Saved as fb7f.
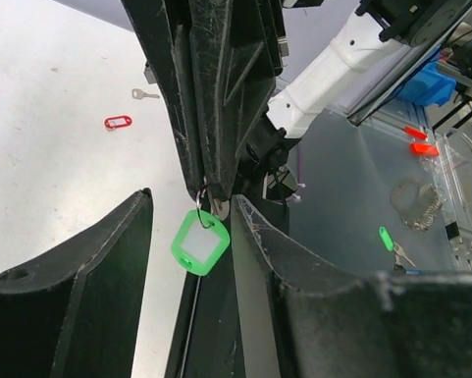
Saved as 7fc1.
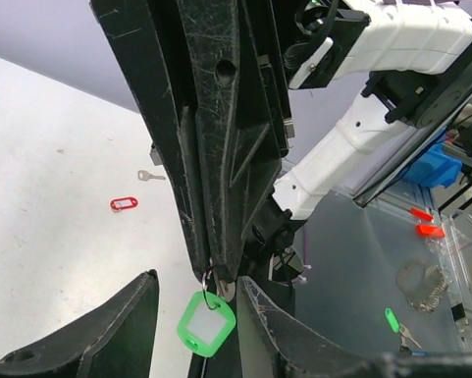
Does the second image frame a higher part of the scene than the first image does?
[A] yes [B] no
[A]

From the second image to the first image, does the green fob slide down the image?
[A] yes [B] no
[B]

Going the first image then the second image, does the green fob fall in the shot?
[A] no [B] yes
[B]

